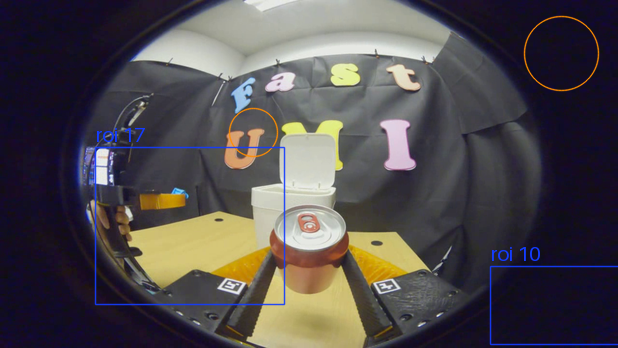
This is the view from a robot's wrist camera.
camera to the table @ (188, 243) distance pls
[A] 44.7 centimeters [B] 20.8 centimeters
A
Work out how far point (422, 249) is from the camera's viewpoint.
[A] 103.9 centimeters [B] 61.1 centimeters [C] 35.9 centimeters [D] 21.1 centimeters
B
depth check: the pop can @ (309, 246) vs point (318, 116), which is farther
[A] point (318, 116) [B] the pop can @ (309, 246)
A
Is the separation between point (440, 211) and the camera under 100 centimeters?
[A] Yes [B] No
A
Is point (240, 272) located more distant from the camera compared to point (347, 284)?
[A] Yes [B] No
B
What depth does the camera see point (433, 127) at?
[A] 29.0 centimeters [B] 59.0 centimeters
B
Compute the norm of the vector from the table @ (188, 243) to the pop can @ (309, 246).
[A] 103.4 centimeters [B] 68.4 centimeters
B
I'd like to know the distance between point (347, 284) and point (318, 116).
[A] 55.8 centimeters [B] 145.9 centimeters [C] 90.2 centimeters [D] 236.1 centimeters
C
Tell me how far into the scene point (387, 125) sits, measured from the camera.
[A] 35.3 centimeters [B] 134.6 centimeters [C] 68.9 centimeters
C
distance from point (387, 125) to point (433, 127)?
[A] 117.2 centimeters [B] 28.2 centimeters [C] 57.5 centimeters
B
